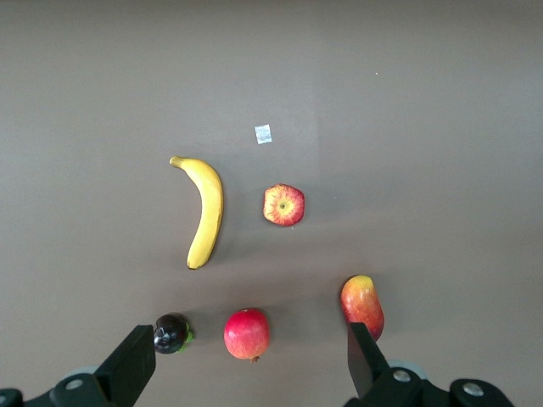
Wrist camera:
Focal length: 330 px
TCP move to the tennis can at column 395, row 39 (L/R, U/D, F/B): Tennis can not found.
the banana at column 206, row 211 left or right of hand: Left.
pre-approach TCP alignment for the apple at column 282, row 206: Right by 2.3 cm, then up by 3.3 cm.
